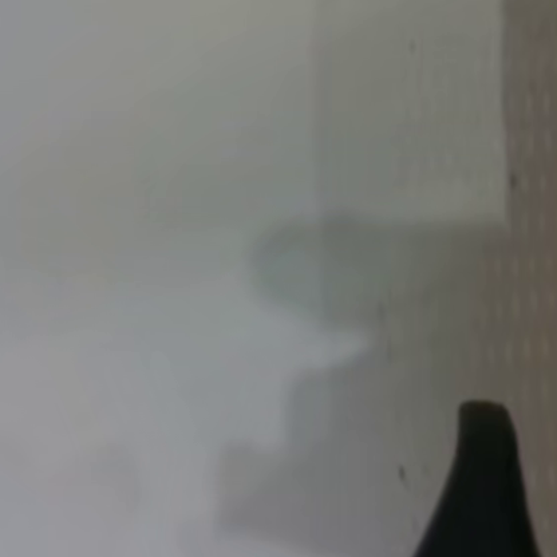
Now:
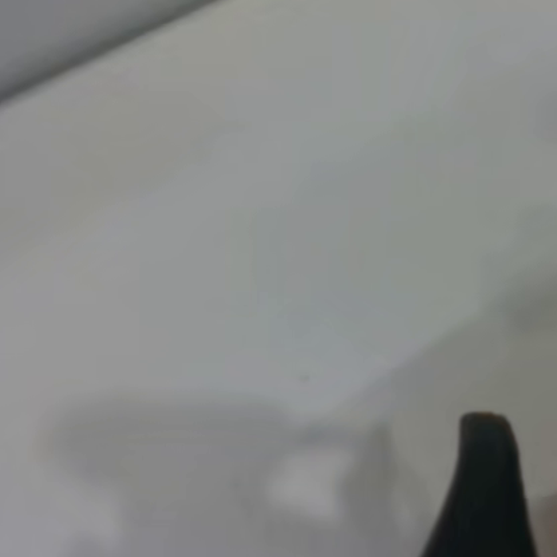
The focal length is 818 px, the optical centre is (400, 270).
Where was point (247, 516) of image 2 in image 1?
[375, 363]
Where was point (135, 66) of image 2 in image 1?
out of view
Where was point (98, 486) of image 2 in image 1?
[191, 276]
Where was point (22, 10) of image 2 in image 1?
out of view
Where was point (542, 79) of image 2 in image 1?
out of view
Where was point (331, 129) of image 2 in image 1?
out of view
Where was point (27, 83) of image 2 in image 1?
out of view
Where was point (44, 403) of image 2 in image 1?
[144, 151]
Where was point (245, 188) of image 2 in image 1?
out of view
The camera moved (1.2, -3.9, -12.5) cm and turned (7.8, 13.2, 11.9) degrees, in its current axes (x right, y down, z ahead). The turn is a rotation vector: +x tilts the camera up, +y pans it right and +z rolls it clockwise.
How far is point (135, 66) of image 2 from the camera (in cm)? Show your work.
In image 1: out of view, so can't triangulate
Depth by eye ~ 42.0 cm
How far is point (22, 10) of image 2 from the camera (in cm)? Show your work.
In image 1: out of view, so can't triangulate
Depth by eye ~ 38.3 cm
